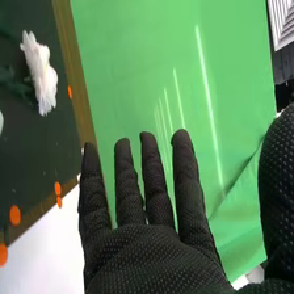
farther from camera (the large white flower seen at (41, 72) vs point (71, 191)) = Point (71, 191)
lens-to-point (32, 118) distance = 231 millimetres
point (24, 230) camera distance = 177 millimetres
